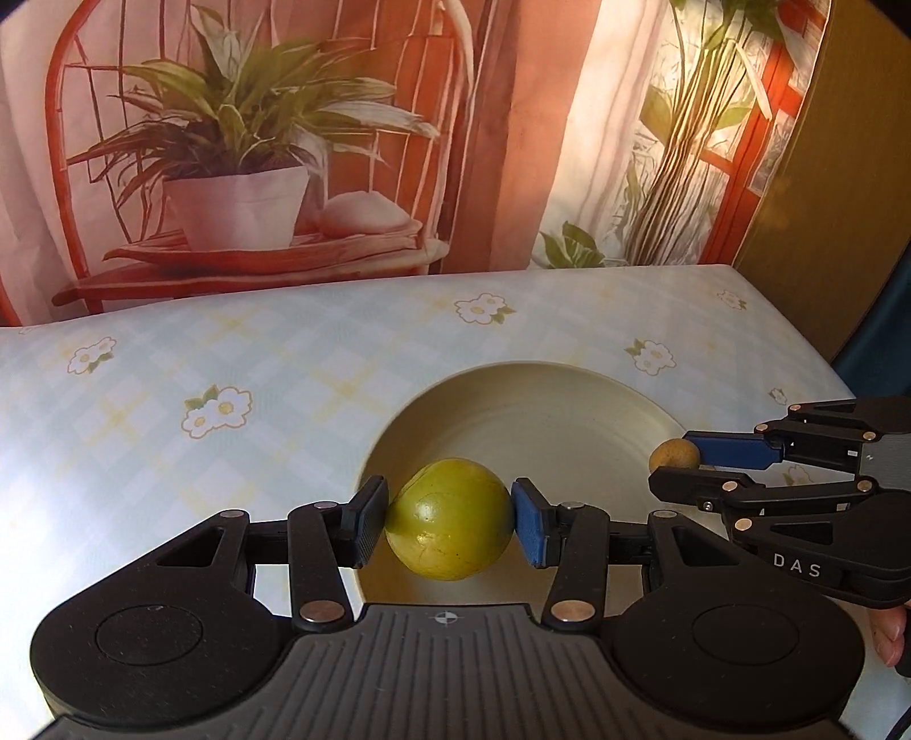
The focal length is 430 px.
What's the minimum gripper opening that fits around the green fruit? (Unit: mm) Roughly is fine.

39 millimeters

I want to know how far the green fruit is from the camera. (Unit: mm) Roughly is fine.

124 millimeters

